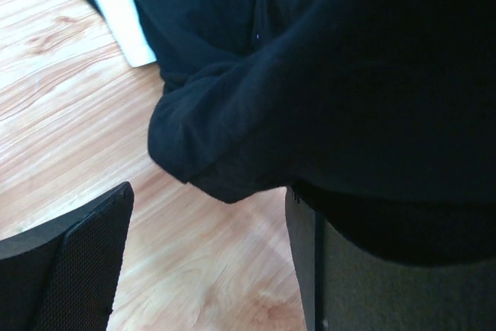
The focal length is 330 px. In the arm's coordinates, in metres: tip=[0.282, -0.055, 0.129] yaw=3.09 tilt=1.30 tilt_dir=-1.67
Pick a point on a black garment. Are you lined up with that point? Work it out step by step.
Black garment: at (374, 81)
Where the gripper would land if lowered straight down: (192, 235)
Error right in the image ≈ 0.025 m
Error up in the image ≈ -0.003 m
Image right, in the arm's axes = (cos(yaw), sin(yaw)) = (cos(3.09), sin(3.09)) = (-0.999, 0.052)
Image up, in the arm's axes = (-sin(yaw), cos(yaw)) = (-0.052, -0.999)
Move = error right * image right + error up * image up = 0.025 * (-0.999, 0.052) + (-0.003) * (-0.052, -0.999) = (-0.025, 0.004) m
Target = tip + move = (0.282, -0.055) + (-0.025, 0.004) = (0.257, -0.051) m
Distance to move = sqrt((-0.025)^2 + 0.004^2) = 0.025 m
Lined up (within 0.02 m)? 0.025 >= 0.02, so no
